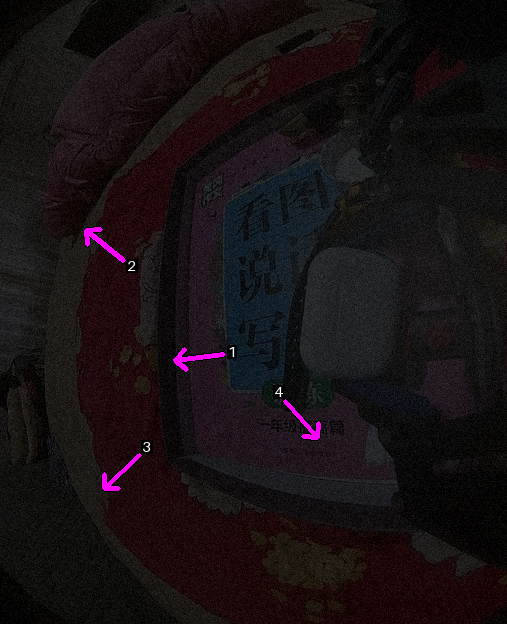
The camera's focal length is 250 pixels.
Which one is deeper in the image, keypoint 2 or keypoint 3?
Keypoint 2 is the more distant one.
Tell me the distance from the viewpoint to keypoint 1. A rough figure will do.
21 centimeters from the camera.
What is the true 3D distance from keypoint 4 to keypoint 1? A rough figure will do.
Approximately 14 centimeters.
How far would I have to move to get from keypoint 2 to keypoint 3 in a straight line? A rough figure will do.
That's roughly 78 centimeters.
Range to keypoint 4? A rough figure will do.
13 centimeters, roughly.
